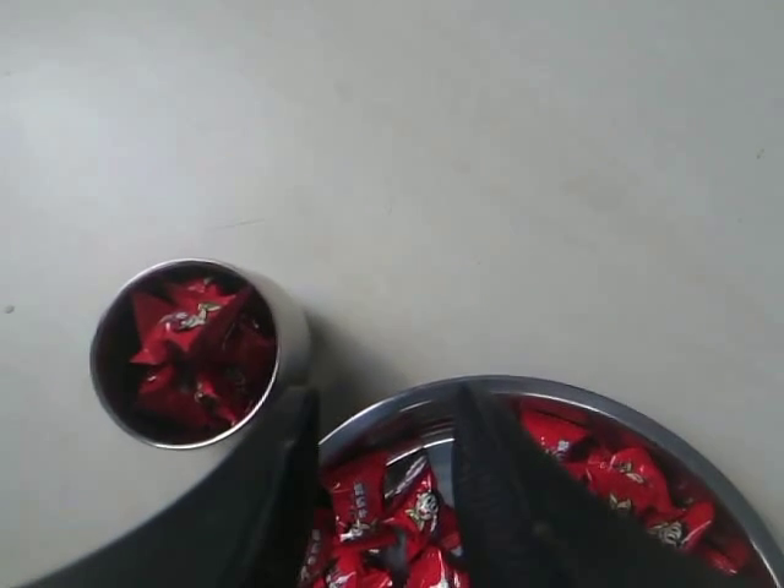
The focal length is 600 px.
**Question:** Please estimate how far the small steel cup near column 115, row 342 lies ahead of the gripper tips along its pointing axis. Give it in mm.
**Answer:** Around 91mm to go.

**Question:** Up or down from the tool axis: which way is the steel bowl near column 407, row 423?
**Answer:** The gripper should go down.

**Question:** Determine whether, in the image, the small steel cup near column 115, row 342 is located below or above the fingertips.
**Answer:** In the image, the small steel cup near column 115, row 342 is above the fingertips.

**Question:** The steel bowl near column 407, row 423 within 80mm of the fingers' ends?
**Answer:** no

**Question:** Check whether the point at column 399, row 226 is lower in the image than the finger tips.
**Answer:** No.

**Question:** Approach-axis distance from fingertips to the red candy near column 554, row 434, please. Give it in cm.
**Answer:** About 11.5cm.

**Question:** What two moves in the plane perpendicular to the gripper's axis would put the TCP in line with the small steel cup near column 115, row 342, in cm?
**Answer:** Go 9.5cm left and 2.7cm down.

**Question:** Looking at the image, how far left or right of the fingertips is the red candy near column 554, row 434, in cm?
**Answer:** From here, 7.2cm right.

